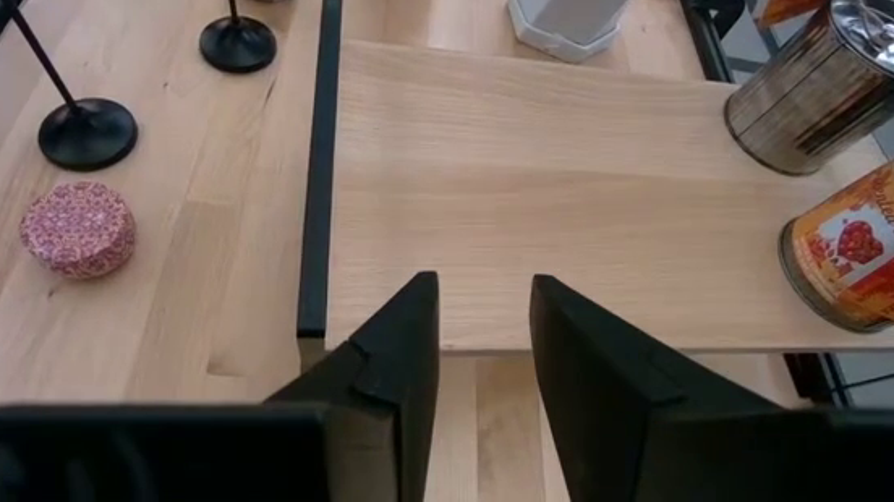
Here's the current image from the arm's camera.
### Along the gripper's forward direction, how far do the fingertips have left to the metal tin at (867, 59) in millimeters?
Looks like 204 millimeters.

### Determine the vertical component, in the gripper camera image, of the metal tin at (867, 59)'s offset from the gripper's pointing line. [millimeters]
Should be 33 millimeters up.

### What left-right shift would put the TCP in line with the orange label at (876, 261) in millimeters?
Best guess: 203 millimeters right.

